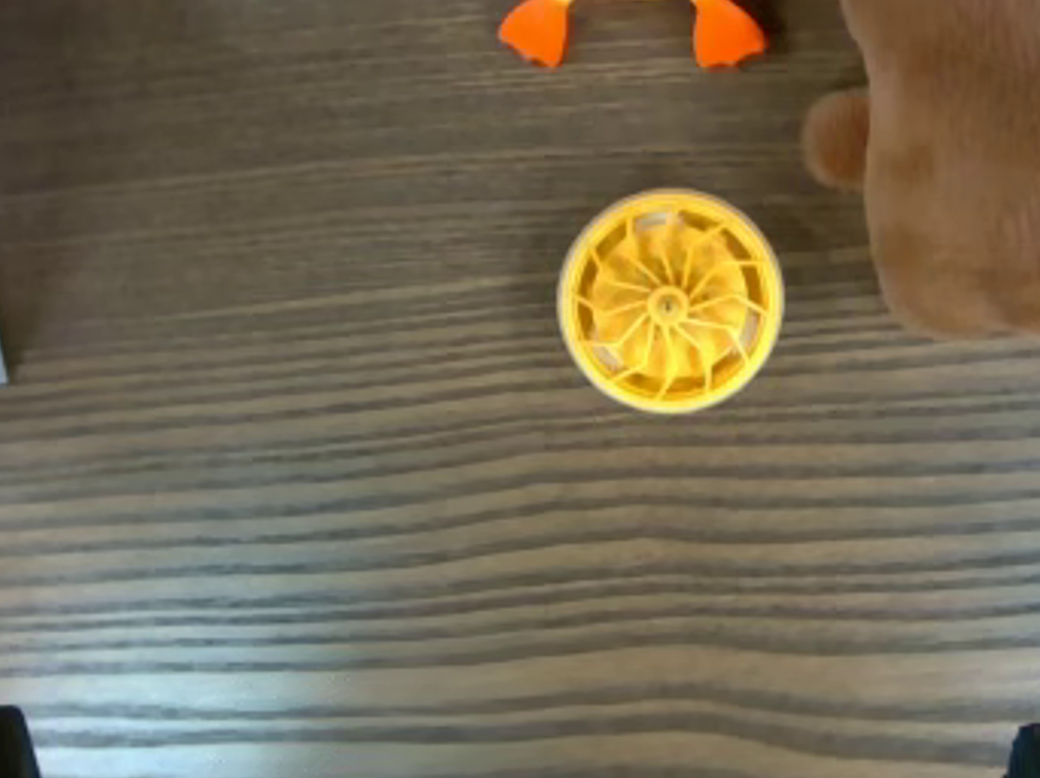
The small yellow disc measures 2.0 inches across.
Looking through the camera, the small yellow disc is about 8.8 inches away.
